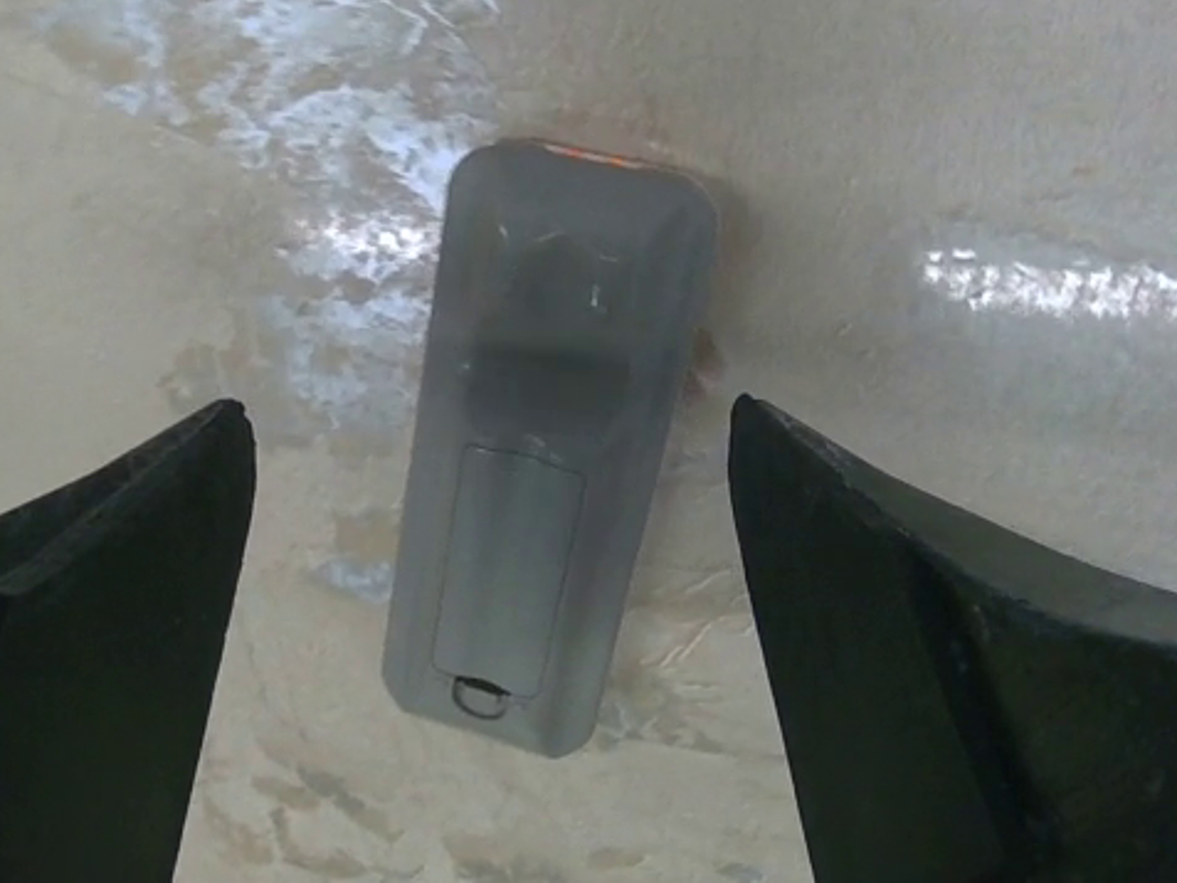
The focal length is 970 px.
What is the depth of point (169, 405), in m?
0.227
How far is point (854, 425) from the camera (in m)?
0.187
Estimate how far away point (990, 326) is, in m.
0.175
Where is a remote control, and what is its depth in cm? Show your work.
Pixel: (541, 440)
Edges: (416, 423), (658, 471)
Span in pixels = sqrt((658 - 416)**2 + (471 - 423)**2) = 247 px
Actual span ~ 4.8 cm
Distance from the camera = focal length * actual span / span in pixels = 970 * 4.8 / 247 = 18.9 cm
